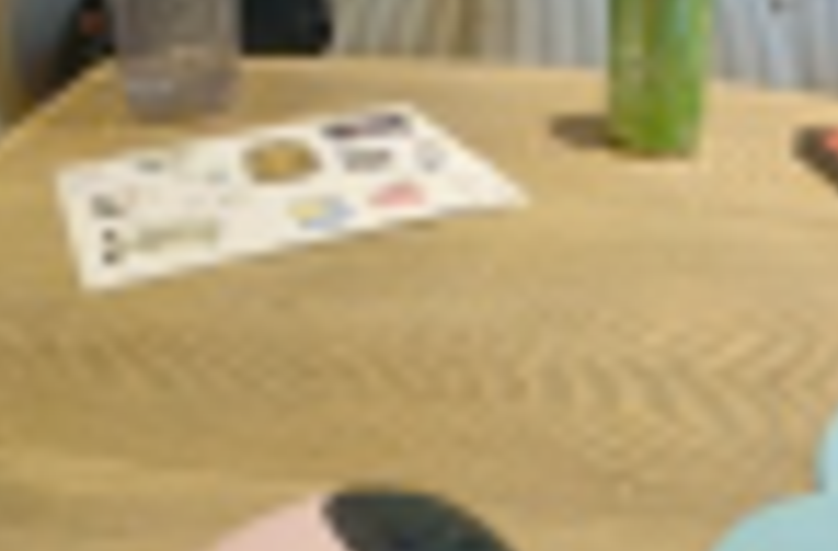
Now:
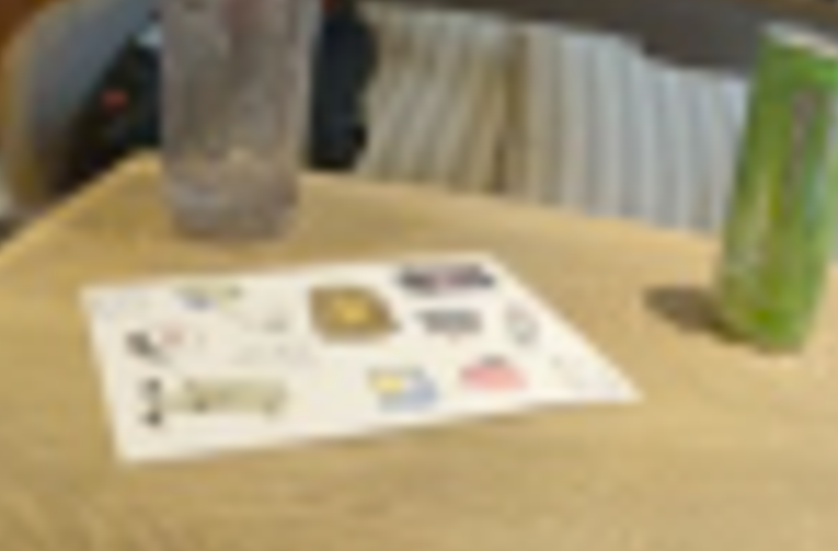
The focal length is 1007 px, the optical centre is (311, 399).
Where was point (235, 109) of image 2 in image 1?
[169, 9]
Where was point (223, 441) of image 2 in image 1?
[169, 266]
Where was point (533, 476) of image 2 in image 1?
[428, 266]
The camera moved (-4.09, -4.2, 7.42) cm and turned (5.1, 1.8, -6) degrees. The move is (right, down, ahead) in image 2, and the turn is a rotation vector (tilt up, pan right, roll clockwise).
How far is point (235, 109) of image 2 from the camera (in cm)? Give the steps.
Match in image 1: (169, 9)
Lens distortion: too large to triangulate
Depth by eye ≈ 51.0 cm
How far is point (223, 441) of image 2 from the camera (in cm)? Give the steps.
Match in image 1: (169, 266)
Lens distortion: small
Without the rotation = (169, 266) rotated by (-5.1, -1.8, 6) degrees = (148, 340)
Disparity in y = 340 − 441 = -101 px
Pixels from centre = 340 − 399 = -59 px
Depth = (focal length × move down − pixels from centre × move ahead) / disparity = (1007 × (-4.2) − (-59) × 7.42) / (-101) = (-4229.4 − (-437.78)) / (-101) = -3791.62 / (-101) = 37.5 cm
